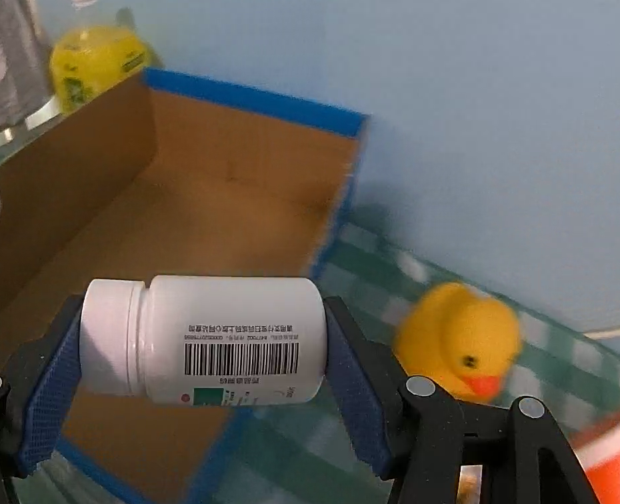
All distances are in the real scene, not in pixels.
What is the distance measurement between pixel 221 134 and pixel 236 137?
16mm

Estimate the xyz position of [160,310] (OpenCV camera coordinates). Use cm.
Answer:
(-3.7, 1.5, 9.9)

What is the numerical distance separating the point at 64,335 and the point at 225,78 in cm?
33.4

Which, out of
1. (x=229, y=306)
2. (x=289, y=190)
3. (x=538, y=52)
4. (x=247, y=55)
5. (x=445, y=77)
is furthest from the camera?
(x=289, y=190)

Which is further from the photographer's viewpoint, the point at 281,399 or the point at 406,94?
the point at 406,94

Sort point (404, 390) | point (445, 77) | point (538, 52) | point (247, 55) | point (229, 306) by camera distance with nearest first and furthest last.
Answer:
point (404, 390)
point (229, 306)
point (538, 52)
point (445, 77)
point (247, 55)

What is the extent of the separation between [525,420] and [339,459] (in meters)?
0.204

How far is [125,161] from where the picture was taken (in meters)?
0.368

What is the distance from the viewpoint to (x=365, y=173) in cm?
35.8

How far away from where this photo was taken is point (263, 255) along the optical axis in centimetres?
35.2

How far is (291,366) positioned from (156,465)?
0.180 meters

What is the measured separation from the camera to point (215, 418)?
251mm

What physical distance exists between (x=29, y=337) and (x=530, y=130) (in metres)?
0.406

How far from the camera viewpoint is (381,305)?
0.337m

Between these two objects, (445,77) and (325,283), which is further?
(325,283)

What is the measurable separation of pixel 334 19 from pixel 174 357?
0.911 ft

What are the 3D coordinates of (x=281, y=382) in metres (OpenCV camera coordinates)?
(-0.006, 0.034, 0.104)

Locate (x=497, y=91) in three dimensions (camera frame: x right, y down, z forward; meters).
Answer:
(0.141, -0.107, 0.260)

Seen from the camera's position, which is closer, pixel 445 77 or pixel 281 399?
pixel 281 399

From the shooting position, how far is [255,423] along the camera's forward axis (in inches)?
10.08

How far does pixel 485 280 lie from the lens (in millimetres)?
365

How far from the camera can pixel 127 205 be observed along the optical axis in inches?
14.50

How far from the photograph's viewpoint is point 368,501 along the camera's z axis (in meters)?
0.230
